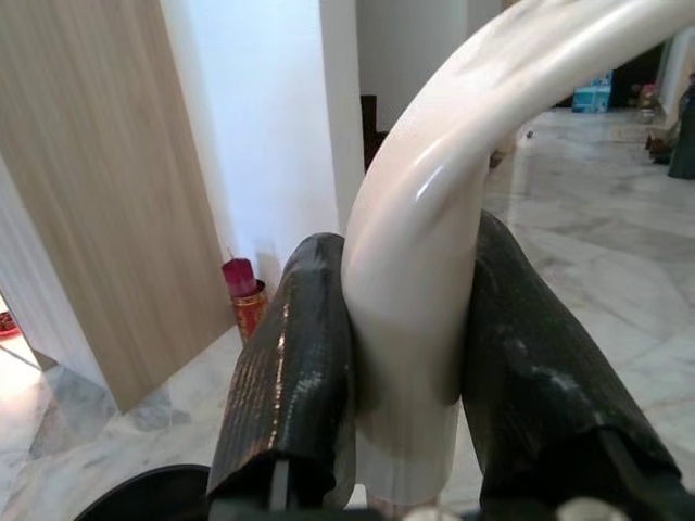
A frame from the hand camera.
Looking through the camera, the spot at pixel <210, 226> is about 50.0 in away.
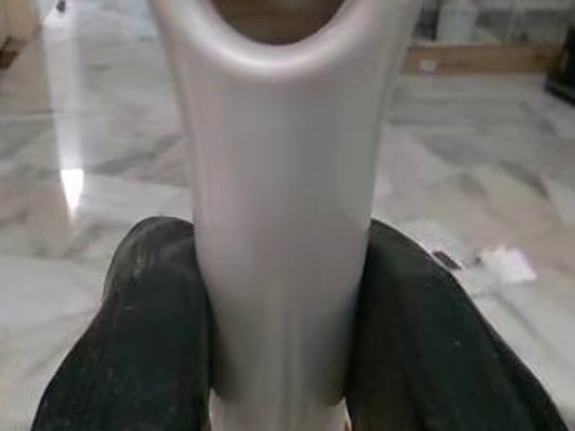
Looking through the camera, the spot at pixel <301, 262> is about 2.8 in away.
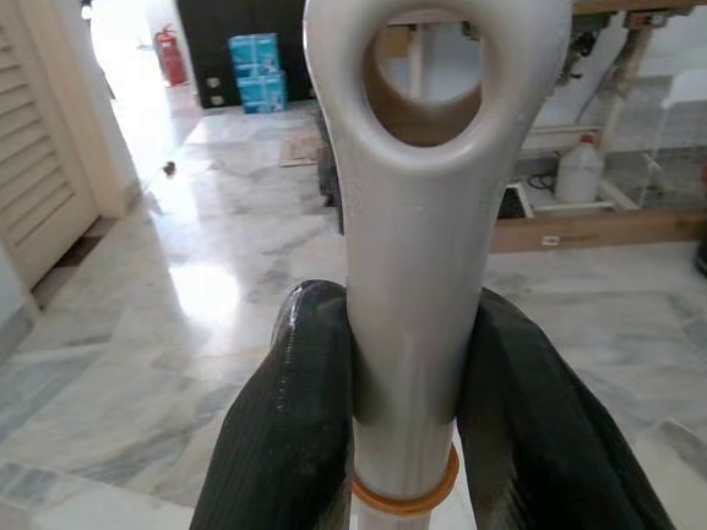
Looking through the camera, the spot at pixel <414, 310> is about 2.8 in away.
